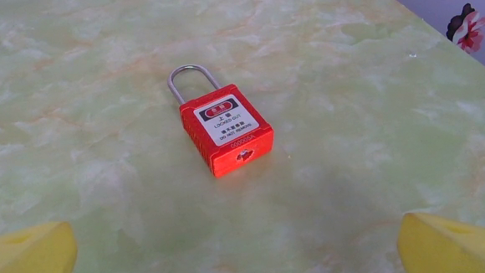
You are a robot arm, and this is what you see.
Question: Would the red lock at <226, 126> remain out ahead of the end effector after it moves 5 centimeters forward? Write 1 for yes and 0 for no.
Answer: 1

